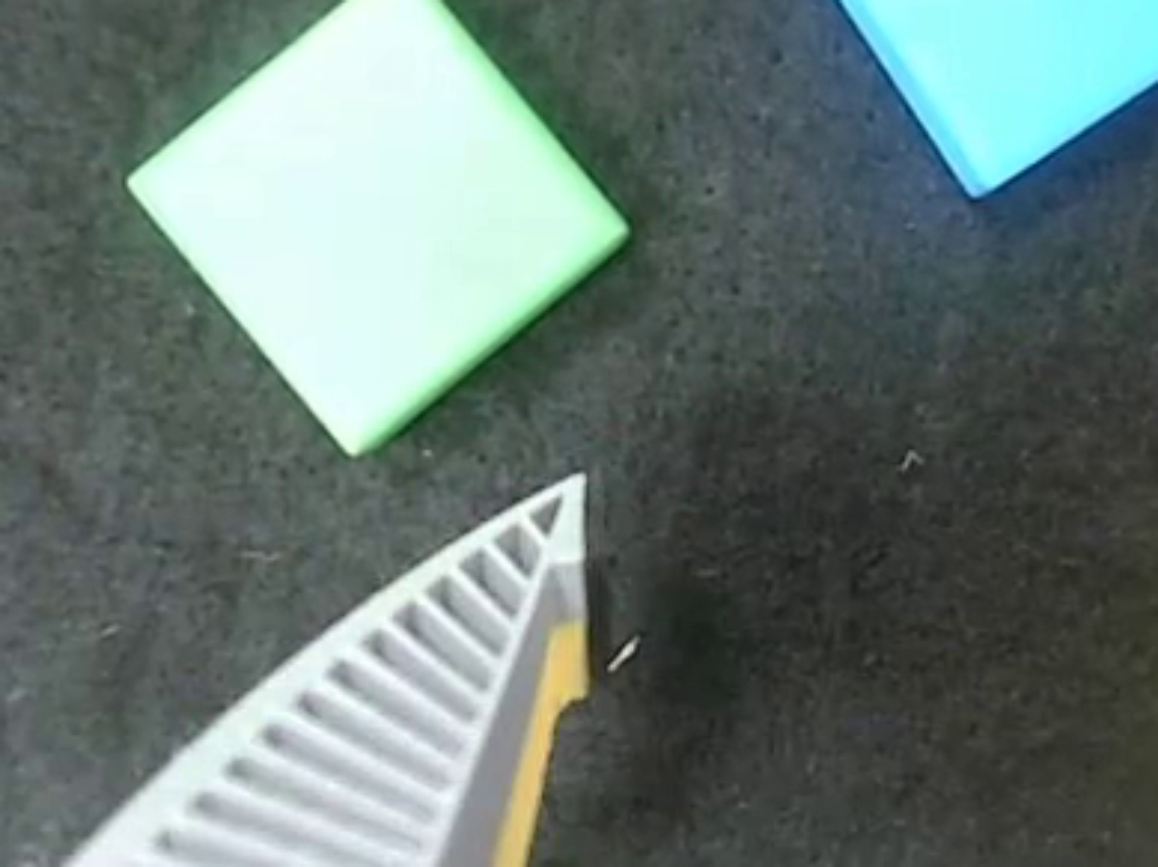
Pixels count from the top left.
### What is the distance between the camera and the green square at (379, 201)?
131mm

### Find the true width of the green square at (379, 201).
35mm

